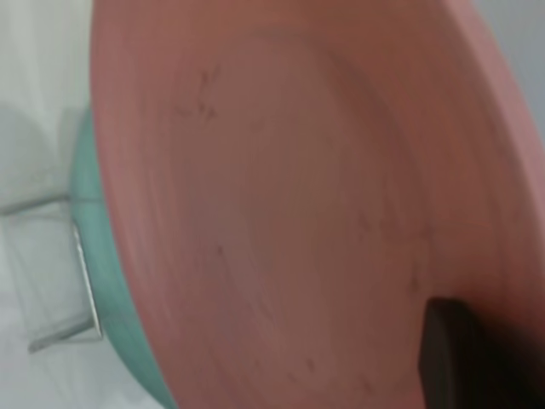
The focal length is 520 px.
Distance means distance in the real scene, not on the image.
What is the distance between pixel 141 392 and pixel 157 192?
183 millimetres

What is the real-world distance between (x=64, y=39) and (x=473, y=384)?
0.35m

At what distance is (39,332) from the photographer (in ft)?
1.07

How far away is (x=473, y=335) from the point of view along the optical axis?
10.3 cm

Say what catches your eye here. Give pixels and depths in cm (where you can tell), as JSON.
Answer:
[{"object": "rack", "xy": [84, 293], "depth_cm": 34.6}, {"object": "plate", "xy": [281, 195]}]

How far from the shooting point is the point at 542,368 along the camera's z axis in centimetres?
10.4

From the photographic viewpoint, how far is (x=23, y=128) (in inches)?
13.10

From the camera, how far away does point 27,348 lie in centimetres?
32.0

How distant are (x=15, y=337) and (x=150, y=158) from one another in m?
0.16

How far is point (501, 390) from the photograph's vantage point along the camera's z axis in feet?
0.28

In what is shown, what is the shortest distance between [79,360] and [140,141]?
17.7 cm

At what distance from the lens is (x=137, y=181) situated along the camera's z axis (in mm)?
252

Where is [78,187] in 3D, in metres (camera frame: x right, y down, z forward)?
(-0.123, -0.014, 0.339)

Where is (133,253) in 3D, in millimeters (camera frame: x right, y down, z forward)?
(-69, 23, 266)

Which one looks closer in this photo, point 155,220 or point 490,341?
point 490,341

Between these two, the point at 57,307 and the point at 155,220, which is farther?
the point at 57,307

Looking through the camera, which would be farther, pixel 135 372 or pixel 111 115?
pixel 135 372

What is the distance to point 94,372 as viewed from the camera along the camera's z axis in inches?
13.58
